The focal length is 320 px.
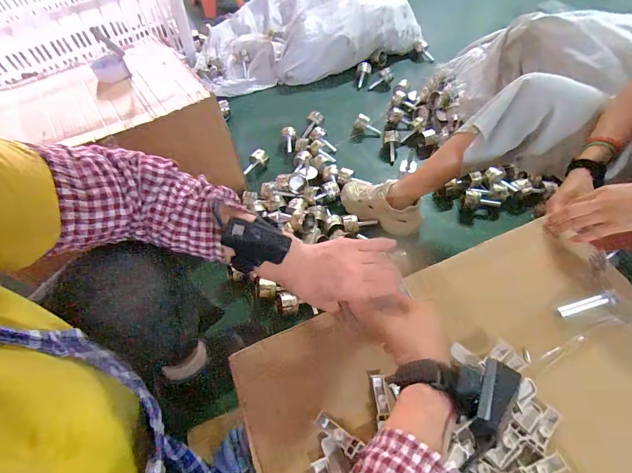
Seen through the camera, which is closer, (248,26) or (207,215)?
(207,215)

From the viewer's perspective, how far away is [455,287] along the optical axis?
1.579 feet

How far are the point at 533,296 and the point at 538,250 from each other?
82 mm

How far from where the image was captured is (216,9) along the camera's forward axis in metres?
2.083

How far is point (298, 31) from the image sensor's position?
1.337m

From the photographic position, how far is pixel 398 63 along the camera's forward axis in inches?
57.21

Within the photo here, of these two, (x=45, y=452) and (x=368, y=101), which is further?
(x=368, y=101)

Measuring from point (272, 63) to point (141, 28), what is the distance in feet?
1.678

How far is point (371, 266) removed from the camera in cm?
39.0

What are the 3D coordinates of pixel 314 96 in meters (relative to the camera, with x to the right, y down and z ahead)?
(-0.007, -0.626, 1.418)

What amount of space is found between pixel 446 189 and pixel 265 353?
2.566ft

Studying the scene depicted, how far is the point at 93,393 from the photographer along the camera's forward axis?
255 mm

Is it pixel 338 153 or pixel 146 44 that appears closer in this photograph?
pixel 146 44

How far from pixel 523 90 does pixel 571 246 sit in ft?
1.158

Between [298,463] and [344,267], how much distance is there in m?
0.237

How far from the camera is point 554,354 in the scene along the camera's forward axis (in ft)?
1.433

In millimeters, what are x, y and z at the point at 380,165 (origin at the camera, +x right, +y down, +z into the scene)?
(227, -248, 1113)

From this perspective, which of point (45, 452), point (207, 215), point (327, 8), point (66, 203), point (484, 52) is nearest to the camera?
point (45, 452)

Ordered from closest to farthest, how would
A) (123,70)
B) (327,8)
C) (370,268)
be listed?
(370,268) → (123,70) → (327,8)

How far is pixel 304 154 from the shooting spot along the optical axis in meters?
1.052

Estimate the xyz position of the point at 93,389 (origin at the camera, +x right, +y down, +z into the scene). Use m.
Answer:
(-0.179, 0.123, 0.257)

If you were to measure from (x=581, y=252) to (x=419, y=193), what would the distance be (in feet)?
1.360

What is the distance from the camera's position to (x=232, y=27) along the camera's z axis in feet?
4.968
